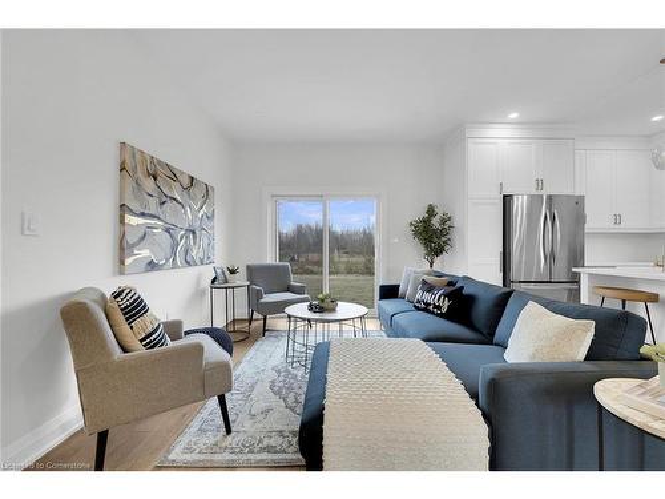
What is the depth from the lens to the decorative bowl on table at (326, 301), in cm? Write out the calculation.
Edge pixels: (317, 302), (337, 302)
True size across the view: about 17.8 cm
Size in pixels = 337 - 317 = 20 px
Focal length: about 310 px
Distance from the camera = focal length * true size / size in pixels = 310 * 17.8 / 20 = 275.9 cm
